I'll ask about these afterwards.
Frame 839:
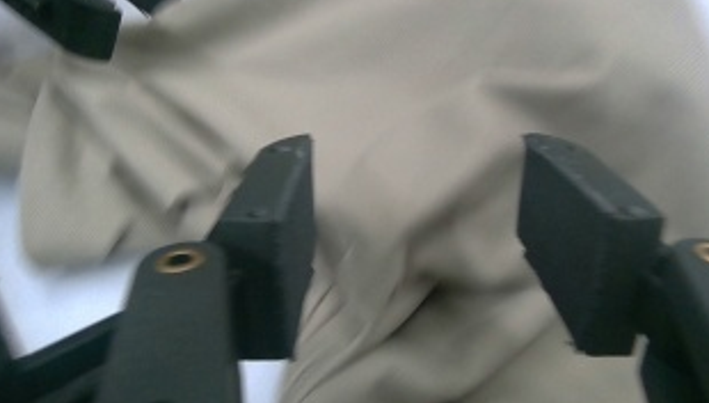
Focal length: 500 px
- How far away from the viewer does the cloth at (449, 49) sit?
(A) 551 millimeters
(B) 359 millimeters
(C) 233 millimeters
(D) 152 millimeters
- C
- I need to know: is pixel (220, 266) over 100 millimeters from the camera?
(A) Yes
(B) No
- B
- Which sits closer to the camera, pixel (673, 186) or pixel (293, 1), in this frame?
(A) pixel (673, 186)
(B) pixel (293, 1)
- A
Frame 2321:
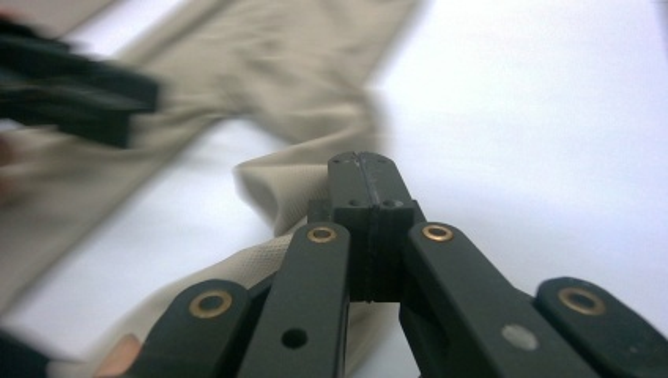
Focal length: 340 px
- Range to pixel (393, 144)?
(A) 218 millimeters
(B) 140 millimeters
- A
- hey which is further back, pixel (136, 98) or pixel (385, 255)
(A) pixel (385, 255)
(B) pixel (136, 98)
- B
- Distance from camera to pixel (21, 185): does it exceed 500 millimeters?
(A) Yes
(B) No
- B
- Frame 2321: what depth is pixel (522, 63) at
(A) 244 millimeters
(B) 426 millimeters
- A
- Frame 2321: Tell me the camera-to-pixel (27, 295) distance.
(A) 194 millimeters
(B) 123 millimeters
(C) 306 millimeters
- A
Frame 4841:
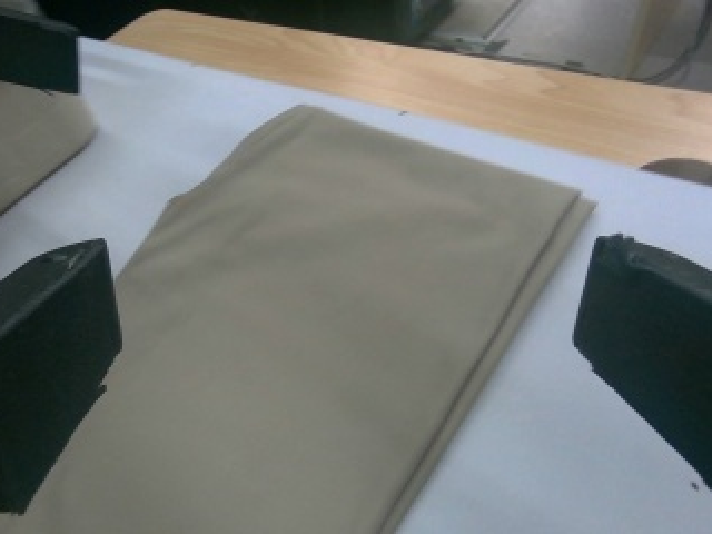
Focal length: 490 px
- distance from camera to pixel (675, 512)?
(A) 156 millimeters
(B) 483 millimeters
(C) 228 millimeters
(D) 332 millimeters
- A
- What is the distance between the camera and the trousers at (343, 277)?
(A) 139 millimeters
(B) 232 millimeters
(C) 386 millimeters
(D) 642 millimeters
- B
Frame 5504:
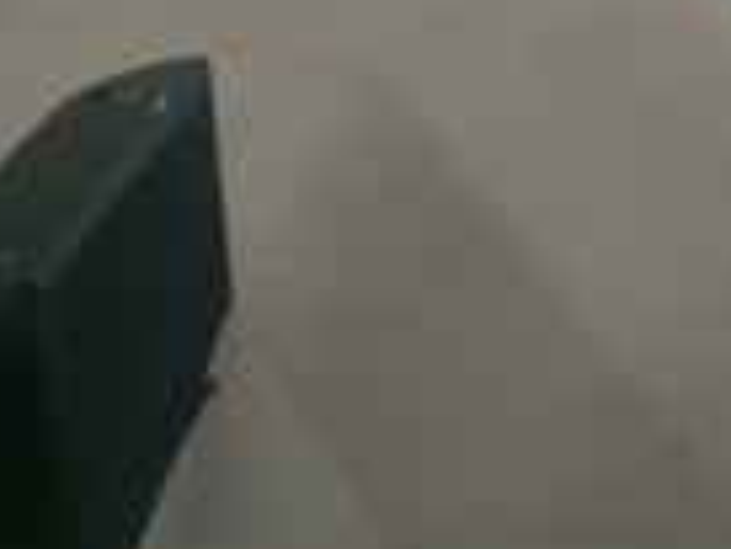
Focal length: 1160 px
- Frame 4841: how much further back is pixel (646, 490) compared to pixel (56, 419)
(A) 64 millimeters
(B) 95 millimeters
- B
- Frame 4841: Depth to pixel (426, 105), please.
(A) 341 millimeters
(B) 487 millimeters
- A
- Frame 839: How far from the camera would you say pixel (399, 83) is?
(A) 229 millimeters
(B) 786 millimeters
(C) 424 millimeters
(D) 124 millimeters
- A
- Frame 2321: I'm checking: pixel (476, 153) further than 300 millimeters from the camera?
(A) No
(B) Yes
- A
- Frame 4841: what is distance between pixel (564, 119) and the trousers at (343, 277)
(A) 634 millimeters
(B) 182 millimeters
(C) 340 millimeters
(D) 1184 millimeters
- B
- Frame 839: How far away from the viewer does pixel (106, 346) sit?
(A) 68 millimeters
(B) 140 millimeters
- A
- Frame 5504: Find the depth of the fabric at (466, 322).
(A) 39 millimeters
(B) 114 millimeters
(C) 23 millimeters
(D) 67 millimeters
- B
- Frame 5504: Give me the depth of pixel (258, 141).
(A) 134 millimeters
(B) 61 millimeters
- A
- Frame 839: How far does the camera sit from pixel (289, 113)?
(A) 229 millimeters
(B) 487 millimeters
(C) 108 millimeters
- A
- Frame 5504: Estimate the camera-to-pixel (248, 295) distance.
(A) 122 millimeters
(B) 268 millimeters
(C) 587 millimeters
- A
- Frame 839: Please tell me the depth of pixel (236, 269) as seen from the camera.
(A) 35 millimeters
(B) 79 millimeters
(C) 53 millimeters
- B
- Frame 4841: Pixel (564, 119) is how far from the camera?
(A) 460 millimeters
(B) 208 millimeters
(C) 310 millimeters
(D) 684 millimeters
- C
